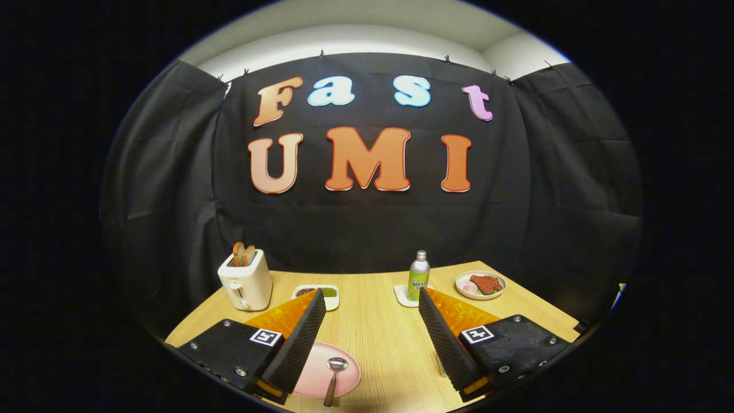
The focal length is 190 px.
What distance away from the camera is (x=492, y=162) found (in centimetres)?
74.6

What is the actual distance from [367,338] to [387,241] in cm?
48.7

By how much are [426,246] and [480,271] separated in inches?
10.84

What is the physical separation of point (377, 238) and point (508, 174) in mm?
767

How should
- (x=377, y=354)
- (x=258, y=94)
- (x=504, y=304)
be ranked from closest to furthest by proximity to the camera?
1. (x=377, y=354)
2. (x=504, y=304)
3. (x=258, y=94)

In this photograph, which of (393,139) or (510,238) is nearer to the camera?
(393,139)

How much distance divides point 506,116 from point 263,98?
131.0cm

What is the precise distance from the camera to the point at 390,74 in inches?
25.84

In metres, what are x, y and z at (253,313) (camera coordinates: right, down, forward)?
(-0.341, 0.330, 0.391)

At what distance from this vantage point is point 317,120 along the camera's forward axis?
2.271 feet

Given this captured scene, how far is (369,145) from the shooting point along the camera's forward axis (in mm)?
720

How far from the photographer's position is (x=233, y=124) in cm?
66.5

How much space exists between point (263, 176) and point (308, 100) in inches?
17.84

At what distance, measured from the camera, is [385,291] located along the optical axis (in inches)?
23.06

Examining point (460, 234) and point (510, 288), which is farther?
point (460, 234)

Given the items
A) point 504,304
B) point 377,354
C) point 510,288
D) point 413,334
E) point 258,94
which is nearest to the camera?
point 377,354

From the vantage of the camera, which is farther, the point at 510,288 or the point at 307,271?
the point at 307,271

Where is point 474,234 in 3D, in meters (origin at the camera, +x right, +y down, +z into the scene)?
(0.503, 0.114, 0.815)

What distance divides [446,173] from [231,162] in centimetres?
101.6

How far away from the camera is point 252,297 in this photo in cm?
39.6

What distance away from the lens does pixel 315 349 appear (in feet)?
0.947

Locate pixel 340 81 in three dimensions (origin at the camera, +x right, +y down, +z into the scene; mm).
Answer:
(-144, -711, 657)

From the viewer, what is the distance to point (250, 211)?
75.4 centimetres
